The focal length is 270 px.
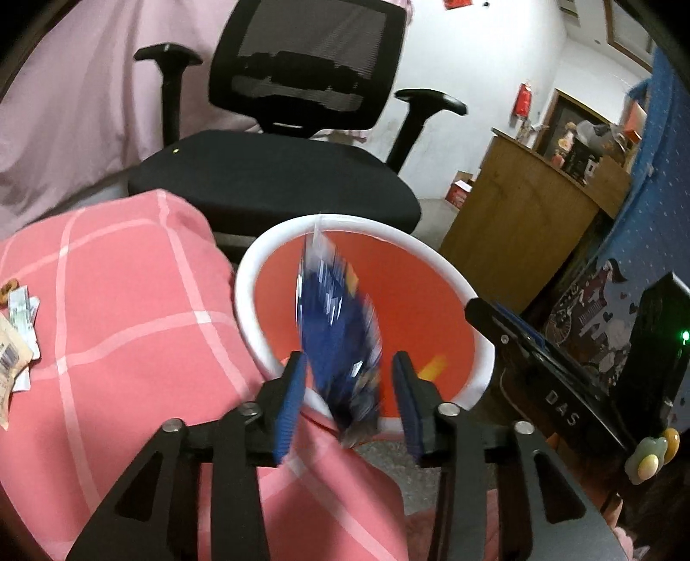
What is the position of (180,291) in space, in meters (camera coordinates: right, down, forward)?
(-0.107, 0.000, 0.147)

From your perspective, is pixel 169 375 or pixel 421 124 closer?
pixel 169 375

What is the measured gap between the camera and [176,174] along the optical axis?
0.295 meters

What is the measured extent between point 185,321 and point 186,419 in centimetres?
6.0

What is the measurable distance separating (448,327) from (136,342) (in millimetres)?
324

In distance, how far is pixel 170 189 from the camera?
272mm

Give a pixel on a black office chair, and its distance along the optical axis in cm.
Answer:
(280, 181), 36.4 cm

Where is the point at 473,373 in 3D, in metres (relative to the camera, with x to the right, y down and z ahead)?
(0.125, 0.081, 0.231)

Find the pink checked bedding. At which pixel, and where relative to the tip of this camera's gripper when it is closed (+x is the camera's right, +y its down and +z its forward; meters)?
(129,302), offset (-0.134, -0.028, -0.008)

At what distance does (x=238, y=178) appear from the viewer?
1.114ft

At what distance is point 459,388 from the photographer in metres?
0.227

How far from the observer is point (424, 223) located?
5.298 feet

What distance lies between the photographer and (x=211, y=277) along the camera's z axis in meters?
0.182

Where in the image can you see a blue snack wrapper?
(340, 340)

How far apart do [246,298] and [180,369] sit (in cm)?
9.9

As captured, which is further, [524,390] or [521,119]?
[521,119]

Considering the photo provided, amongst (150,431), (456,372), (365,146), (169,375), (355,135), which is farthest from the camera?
(365,146)

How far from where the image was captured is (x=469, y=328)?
0.940 feet

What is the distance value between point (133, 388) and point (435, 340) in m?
0.327

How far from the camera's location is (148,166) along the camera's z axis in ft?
0.945
